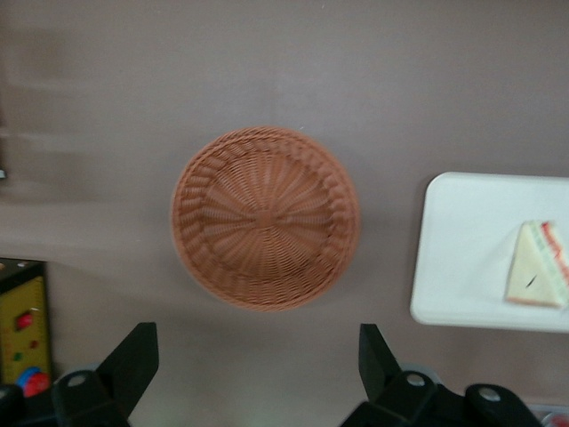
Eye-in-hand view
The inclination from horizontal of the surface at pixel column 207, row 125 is 0 deg.
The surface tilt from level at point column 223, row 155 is 56 deg.
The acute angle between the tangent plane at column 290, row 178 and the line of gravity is 89 deg.
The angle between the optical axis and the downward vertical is 11 deg.
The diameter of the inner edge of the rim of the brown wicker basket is 0.274 m.
